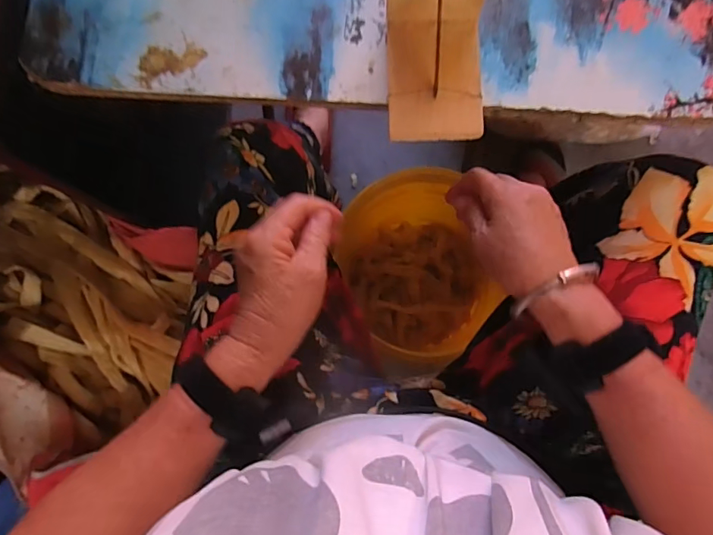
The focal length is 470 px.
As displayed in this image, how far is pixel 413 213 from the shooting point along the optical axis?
0.846m

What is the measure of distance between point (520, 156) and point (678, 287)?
1.609ft

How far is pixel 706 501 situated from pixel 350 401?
27.8 cm

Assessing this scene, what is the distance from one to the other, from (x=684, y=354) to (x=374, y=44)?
1.223 feet

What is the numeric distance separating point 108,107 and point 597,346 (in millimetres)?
565

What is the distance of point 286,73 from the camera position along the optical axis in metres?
0.390

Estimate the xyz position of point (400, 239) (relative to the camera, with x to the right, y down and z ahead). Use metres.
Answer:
(0.078, -0.049, 0.818)

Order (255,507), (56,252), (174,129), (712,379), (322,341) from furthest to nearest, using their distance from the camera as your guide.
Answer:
(712,379)
(56,252)
(174,129)
(322,341)
(255,507)

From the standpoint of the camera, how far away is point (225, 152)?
44.1cm

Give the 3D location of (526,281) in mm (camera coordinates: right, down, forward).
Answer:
(122, 10, 330)

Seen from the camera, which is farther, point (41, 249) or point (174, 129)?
point (41, 249)

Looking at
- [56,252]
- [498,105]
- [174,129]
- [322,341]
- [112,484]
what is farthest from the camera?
[56,252]

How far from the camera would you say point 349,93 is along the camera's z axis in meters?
0.385

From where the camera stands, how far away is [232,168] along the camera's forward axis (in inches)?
17.26

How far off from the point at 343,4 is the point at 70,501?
1.351ft

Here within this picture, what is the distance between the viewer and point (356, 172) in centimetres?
91.6

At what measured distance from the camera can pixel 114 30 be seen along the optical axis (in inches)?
15.86

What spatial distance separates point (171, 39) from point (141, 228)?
0.300 m

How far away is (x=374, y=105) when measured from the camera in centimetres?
38.5

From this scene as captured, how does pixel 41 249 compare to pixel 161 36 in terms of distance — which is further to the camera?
pixel 41 249

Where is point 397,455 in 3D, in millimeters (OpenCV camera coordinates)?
(26, 119, 295)

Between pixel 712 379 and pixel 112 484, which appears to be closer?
pixel 112 484

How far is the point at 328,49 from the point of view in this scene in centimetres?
39.2
